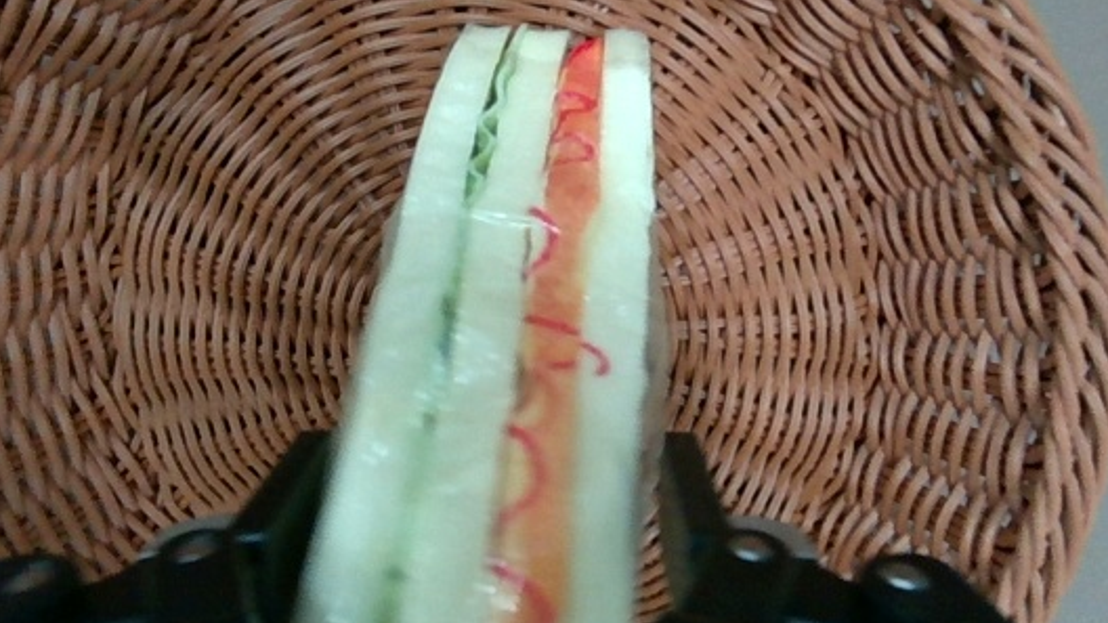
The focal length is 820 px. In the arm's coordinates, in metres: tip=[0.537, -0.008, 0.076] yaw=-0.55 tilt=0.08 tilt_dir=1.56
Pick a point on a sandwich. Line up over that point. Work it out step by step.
Sandwich: at (519, 361)
Going straight down, the gripper lands at: (503, 464)
Gap right in the image ≈ 0.006 m
Gap up in the image ≈ 0.027 m
Image right, in the arm's axes = (cos(yaw), sin(yaw)) = (cos(-0.55), sin(-0.55)) = (0.853, -0.523)
Image up, in the arm's axes = (-sin(yaw), cos(yaw)) = (0.523, 0.853)
Move = gap right × image right + gap up × image up = 0.006 × (0.853, -0.523) + 0.027 × (0.523, 0.853) = (0.019, 0.020) m
New position = tip + move = (0.537, -0.008) + (0.019, 0.020) = (0.556, 0.012) m
Length of the move = √(0.019² + 0.020²) = 0.028 m
Lined up before the move (within 0.02 m)? 0.028 ≥ 0.02, so no
